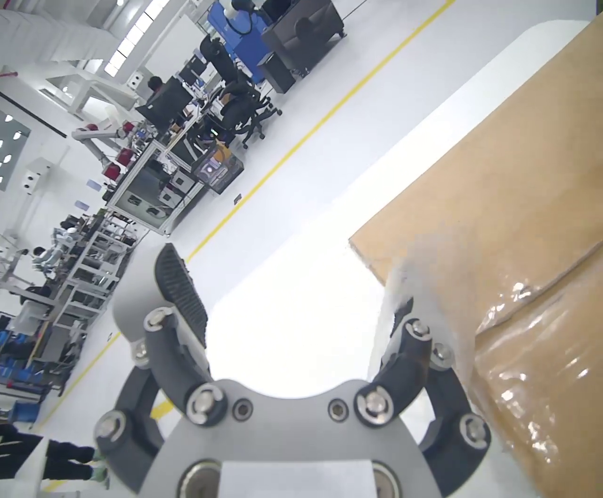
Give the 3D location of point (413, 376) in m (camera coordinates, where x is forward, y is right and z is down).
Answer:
(0.069, 0.038, 0.039)

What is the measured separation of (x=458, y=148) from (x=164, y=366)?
0.24 meters

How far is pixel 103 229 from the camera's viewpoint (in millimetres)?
4641

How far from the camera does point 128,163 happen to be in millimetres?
3393

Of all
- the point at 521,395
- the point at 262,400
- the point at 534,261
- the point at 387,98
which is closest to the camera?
the point at 262,400

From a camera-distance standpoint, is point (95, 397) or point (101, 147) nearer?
point (95, 397)

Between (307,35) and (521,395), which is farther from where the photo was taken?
(307,35)

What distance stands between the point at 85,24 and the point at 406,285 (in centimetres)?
893.4

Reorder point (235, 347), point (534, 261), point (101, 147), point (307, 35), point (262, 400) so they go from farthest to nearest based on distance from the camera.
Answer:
1. point (101, 147)
2. point (307, 35)
3. point (235, 347)
4. point (534, 261)
5. point (262, 400)

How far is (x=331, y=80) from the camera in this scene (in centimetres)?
239.5

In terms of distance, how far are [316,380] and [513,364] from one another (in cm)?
27.9

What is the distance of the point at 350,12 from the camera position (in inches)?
126.98

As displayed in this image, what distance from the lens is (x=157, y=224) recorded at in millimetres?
3329

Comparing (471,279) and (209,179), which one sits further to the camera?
(209,179)

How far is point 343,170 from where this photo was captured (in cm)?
153.7

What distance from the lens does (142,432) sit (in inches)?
2.67

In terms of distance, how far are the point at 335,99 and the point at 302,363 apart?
95.81 inches

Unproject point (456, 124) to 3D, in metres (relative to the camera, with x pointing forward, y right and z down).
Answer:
(0.381, 0.288, -0.227)

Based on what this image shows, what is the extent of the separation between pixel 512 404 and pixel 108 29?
946.2cm

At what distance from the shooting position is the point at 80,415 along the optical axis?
238.0 centimetres

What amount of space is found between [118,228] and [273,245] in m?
5.17

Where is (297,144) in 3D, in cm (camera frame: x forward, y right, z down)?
(216.8, 3.7, -104.8)

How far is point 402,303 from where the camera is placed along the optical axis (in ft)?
0.34
